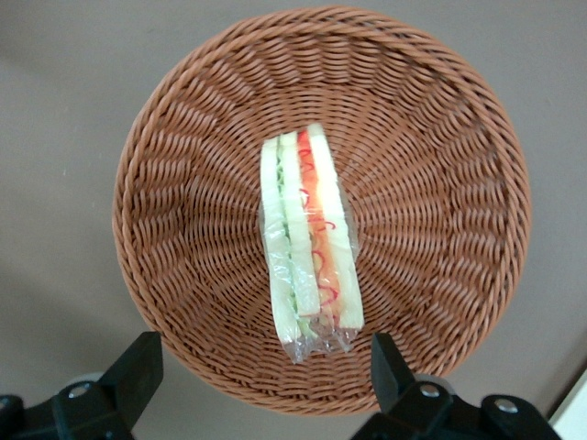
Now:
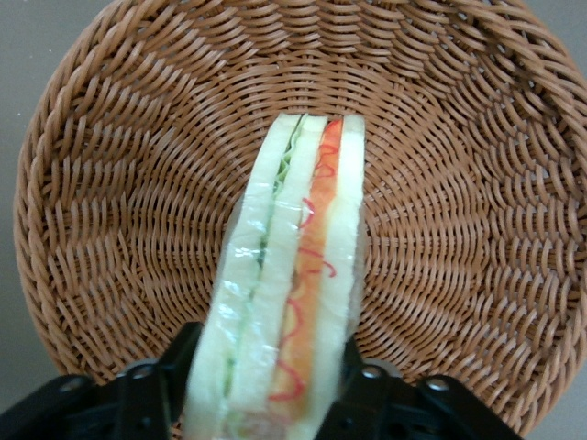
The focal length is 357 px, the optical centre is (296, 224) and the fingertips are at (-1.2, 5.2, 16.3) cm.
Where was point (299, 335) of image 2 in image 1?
[325, 267]
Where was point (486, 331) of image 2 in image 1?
[465, 238]
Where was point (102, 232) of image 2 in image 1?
[175, 262]
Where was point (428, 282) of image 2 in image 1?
[410, 217]
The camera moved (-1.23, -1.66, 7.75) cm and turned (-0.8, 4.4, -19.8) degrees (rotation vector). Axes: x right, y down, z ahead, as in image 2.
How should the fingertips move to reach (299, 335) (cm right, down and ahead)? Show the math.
Match in image 1: (325, 267)
Lens distortion: small
Corrected for the turn = (325, 267) rotated by (0.8, -4.4, 19.8) degrees = (283, 265)
Shift in y = 265 - 335 = -70 px
Pixels from centre = 265 - 224 = 41 px
Depth = (focal length * move down - pixels from centre * move ahead) / shift = (357 * (-1.66) - 41 * 7.75) / (-70) = (-592.62 - 317.75) / (-70) = -910.37 / (-70) = 13.0 cm
Right of the camera = (x - centre x) * depth / focal length = (299 - 296) * 13.0 / 357 = 0.1 cm
Down from the camera = (y - centre y) * depth / focal length = (335 - 224) * 13.0 / 357 = 4.0 cm
From the fingertips = (right, down, depth) - fingertips = (0.1, 4.0, 13.0) - (-1.2, 5.2, 16.3) = (1.3, -1.2, -3.3) cm
Between the fingers? maybe
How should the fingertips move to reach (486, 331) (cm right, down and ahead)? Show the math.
Match in image 1: (465, 238)
Lens distortion: small
Corrected for the turn = (465, 238) rotated by (0.8, -4.4, 19.8) degrees = (420, 283)
Shift in x = 420 - 486 = -66 px
Pixels from centre = 420 - 296 = 124 px
Depth = (focal length * move right - pixels from centre * move ahead) / shift = (357 * (-1.23) - 124 * 7.75) / (-66) = (-439.11 - 961) / (-66) = -1400.11 / (-66) = 21.2 cm
Right of the camera = (x - centre x) * depth / focal length = (486 - 296) * 21.2 / 357 = 11.3 cm
Down from the camera = (y - centre y) * depth / focal length = (331 - 224) * 21.2 / 357 = 6.4 cm
From the fingertips = (right, down, depth) - fingertips = (11.3, 6.4, 21.2) - (-1.2, 5.2, 16.3) = (12.5, 1.2, 4.9) cm
Between the fingers? no
